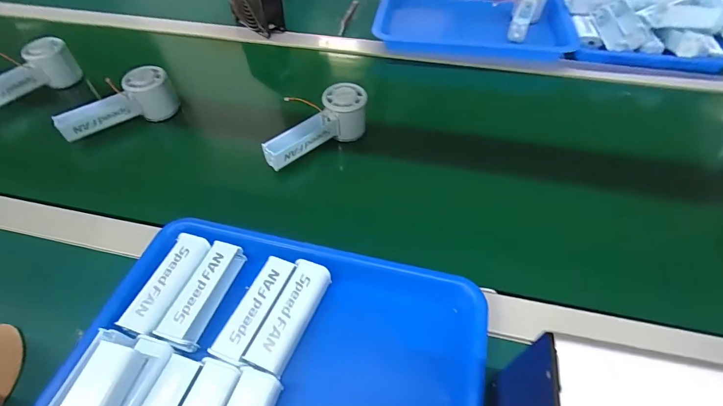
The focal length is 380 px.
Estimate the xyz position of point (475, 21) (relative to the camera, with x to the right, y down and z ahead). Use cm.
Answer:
(23.3, -37.2, 77.6)

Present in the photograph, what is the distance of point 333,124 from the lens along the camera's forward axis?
498 mm

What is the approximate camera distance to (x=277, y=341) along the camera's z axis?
12.62 inches

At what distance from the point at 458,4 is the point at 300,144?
51.7 centimetres

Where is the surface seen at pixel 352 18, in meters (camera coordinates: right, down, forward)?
(-0.016, -0.355, 0.730)

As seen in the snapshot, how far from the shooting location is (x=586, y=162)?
53.1 centimetres

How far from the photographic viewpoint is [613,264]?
494mm

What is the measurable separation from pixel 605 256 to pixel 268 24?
2.102 feet

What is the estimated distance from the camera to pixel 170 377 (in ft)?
0.993

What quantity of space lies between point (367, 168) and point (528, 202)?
0.791ft

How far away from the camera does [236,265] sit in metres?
0.384

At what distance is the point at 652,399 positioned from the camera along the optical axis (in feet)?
0.636

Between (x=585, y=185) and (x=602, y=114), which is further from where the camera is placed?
(x=602, y=114)

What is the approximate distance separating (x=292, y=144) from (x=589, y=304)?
42.8cm

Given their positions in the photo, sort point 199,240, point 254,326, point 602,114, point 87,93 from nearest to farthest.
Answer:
point 254,326
point 199,240
point 87,93
point 602,114

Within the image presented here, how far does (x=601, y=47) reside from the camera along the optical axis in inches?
24.18

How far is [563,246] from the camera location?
52.4 centimetres

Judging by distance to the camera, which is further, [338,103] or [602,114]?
[602,114]

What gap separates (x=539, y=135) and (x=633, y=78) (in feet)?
0.682

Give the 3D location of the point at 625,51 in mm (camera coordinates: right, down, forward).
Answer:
(415, -239, 598)

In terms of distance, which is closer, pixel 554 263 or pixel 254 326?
pixel 254 326

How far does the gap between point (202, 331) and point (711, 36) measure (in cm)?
83.9

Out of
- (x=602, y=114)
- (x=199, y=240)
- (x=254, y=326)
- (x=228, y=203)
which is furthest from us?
(x=228, y=203)
